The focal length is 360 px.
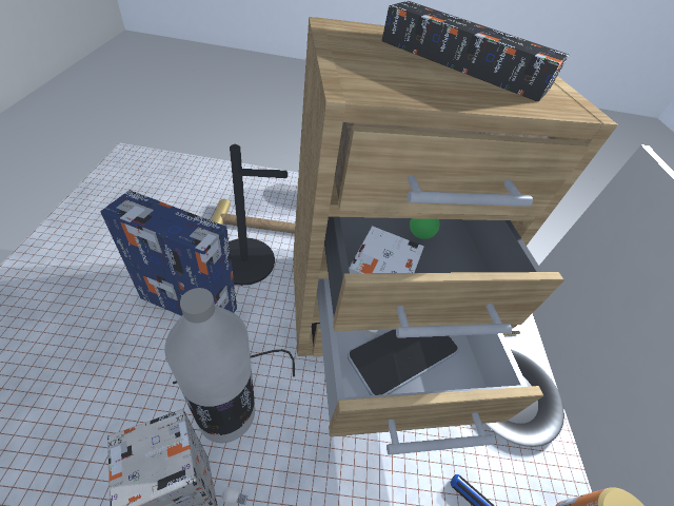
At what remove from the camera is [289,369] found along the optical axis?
630 millimetres

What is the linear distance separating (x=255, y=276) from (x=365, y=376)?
0.34 m

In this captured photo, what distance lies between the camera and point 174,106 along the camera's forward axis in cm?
254.5

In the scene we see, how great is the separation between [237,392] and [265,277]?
1.120 ft

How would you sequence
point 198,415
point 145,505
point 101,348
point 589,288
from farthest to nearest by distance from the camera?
point 589,288
point 101,348
point 198,415
point 145,505

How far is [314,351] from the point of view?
2.024ft

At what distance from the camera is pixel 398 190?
14.59 inches

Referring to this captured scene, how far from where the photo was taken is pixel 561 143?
35.4cm

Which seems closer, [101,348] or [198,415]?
[198,415]

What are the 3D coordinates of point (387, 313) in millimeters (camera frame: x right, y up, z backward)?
(55, -67, -397)

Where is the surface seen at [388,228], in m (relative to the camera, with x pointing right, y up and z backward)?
(0.077, 0.038, -0.544)

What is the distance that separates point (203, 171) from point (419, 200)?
2.585ft

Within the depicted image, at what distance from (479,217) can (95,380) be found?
62.9 centimetres

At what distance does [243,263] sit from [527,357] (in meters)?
0.60

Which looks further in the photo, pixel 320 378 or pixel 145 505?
pixel 320 378

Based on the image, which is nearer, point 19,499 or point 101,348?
point 19,499

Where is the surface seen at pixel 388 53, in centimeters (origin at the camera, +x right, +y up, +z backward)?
(5.8, 22.7, -40.7)

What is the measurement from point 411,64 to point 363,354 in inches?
14.72

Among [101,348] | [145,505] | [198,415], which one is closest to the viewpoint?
[145,505]

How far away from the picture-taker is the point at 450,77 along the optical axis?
0.38 meters

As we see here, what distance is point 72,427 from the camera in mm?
527

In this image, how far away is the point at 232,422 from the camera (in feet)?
1.59

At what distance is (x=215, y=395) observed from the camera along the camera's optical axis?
0.41 meters
